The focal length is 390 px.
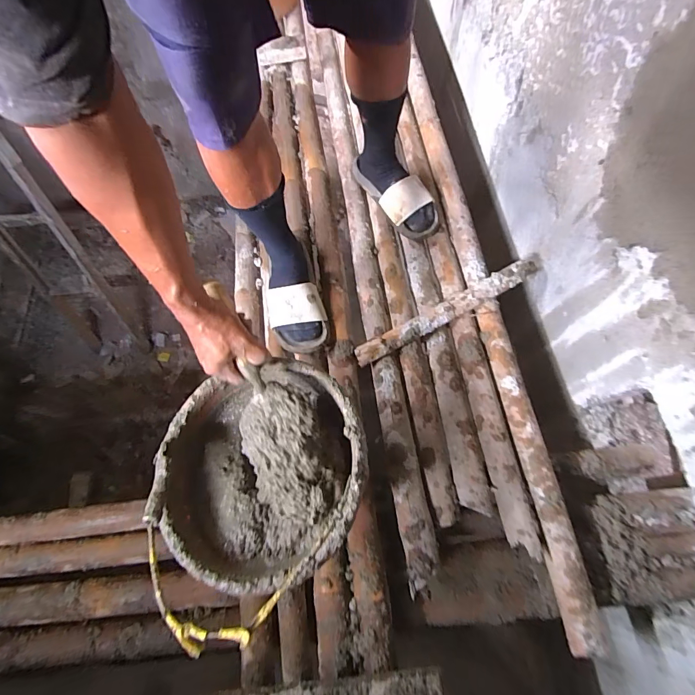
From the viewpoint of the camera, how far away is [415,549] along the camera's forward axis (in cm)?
60.8

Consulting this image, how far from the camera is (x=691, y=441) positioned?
53.9 centimetres

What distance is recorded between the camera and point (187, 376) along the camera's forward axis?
257.7 cm

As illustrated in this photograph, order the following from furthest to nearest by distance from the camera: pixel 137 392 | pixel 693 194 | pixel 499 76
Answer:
pixel 137 392, pixel 499 76, pixel 693 194

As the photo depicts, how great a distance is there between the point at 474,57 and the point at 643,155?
732 mm

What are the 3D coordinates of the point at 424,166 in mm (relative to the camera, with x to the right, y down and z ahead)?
(189, -446, 977)

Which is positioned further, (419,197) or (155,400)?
(155,400)

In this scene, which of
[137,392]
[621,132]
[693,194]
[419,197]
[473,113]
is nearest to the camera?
[693,194]

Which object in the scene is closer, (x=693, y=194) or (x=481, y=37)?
(x=693, y=194)

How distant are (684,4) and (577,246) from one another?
1.104ft

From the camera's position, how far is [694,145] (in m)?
0.482

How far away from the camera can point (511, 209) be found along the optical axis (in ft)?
3.124

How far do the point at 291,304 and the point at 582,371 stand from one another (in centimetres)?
56.9

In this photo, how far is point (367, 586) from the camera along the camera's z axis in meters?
0.602

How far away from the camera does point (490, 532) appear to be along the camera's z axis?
697 millimetres

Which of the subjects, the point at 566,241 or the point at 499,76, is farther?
the point at 499,76

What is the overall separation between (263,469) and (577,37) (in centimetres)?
87.7

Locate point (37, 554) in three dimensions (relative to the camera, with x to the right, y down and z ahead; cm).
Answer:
(-55.1, 36.7, 69.8)

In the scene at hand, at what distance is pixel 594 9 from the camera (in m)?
0.646

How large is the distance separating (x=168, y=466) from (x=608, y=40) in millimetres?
903

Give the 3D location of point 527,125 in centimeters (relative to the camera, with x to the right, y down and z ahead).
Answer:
(39.0, -48.1, 86.0)

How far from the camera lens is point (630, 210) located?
588mm

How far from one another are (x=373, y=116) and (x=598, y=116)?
37.6 cm
